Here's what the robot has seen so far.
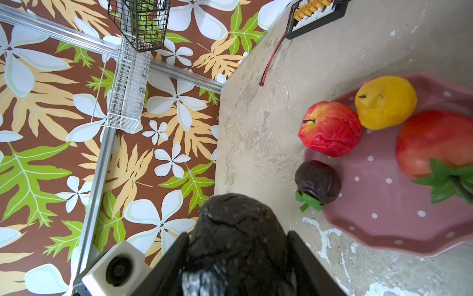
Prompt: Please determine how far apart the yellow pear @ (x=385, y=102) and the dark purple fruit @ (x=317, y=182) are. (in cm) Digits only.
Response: 11.2

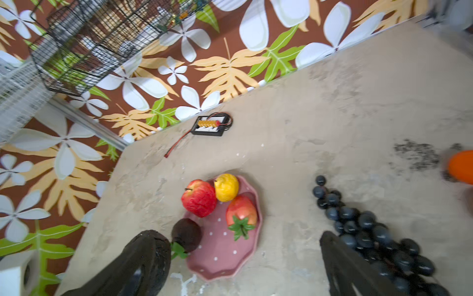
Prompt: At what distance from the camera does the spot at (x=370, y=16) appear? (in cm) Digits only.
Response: 43.8

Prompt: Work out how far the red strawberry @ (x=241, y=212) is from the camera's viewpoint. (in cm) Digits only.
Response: 29.3

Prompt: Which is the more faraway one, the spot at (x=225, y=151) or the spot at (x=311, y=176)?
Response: spot at (x=225, y=151)

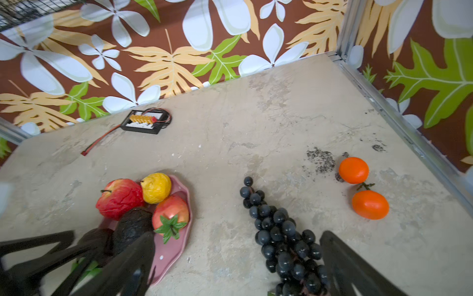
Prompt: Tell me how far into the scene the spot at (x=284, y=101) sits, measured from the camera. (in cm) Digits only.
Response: 44.1

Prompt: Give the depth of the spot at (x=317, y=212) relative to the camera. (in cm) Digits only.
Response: 28.1

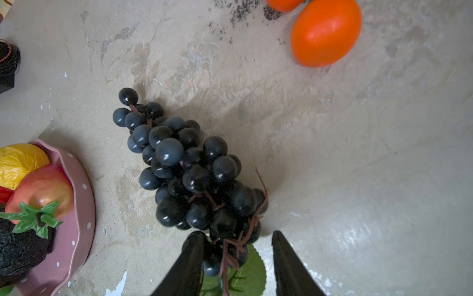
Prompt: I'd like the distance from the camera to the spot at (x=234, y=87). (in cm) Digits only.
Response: 16.3

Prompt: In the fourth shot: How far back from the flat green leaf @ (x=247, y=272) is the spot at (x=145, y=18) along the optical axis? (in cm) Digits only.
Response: 9.7

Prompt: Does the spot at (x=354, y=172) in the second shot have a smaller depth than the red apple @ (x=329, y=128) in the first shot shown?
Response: nope

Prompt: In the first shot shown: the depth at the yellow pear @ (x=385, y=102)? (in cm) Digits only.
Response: 17.5

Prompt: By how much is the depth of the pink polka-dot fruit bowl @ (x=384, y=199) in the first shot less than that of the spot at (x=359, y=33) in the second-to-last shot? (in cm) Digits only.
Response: 28.0

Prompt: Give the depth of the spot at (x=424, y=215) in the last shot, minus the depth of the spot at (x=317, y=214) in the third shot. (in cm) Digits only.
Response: -16.5

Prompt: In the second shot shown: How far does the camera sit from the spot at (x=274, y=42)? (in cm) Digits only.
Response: 49.3

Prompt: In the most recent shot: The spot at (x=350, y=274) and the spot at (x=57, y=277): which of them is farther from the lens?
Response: spot at (x=57, y=277)

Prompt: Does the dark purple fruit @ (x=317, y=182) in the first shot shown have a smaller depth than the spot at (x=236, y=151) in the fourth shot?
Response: nope

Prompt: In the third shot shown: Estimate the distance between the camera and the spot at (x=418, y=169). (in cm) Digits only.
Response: 28.4

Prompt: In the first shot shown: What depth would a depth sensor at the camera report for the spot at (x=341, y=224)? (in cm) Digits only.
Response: 23.2

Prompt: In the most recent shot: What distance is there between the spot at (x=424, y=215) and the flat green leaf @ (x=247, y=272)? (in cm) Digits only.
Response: 12.7

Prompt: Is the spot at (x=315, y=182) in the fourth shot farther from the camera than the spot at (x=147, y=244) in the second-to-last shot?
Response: yep

